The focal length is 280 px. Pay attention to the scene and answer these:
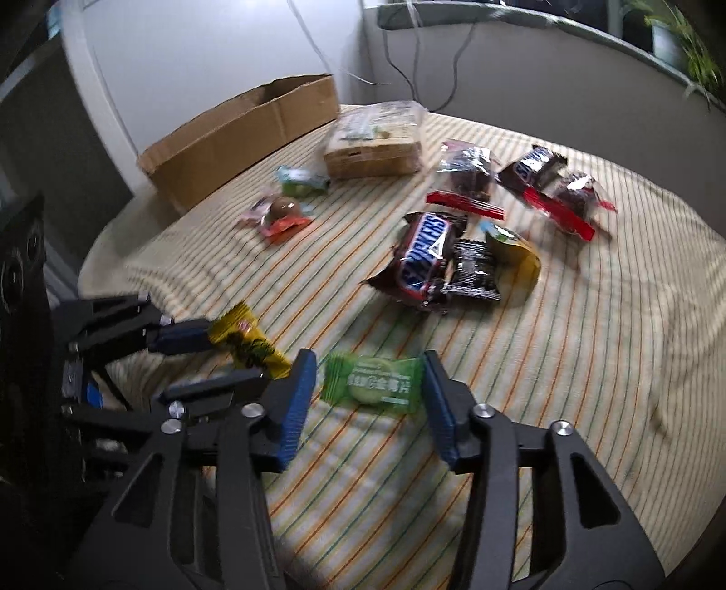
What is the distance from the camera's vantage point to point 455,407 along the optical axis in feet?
0.261

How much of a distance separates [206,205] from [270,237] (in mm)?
115

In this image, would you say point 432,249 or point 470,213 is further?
point 470,213

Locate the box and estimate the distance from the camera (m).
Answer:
(245, 136), 0.247 m

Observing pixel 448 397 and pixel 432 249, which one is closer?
pixel 448 397

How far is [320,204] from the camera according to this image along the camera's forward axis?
0.211m

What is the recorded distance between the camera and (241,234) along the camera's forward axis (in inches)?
7.84

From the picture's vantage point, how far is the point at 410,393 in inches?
4.37

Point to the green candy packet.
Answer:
(375, 384)

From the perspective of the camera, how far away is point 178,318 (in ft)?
0.516

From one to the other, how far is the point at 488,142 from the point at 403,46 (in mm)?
503

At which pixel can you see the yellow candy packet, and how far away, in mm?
(247, 343), 125 mm

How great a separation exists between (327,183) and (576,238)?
0.200 metres

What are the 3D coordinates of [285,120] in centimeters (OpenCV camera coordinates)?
(-9.2, -19.2, 27.4)

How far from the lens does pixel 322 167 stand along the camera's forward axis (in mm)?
246

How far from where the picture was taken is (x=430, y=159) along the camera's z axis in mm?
231

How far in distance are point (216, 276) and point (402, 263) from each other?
5.07 inches

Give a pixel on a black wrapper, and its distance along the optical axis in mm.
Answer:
(474,270), 143 mm

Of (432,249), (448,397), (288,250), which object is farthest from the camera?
(288,250)

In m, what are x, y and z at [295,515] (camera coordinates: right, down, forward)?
(-0.029, 0.096, 0.085)

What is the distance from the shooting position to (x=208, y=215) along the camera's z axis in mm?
229
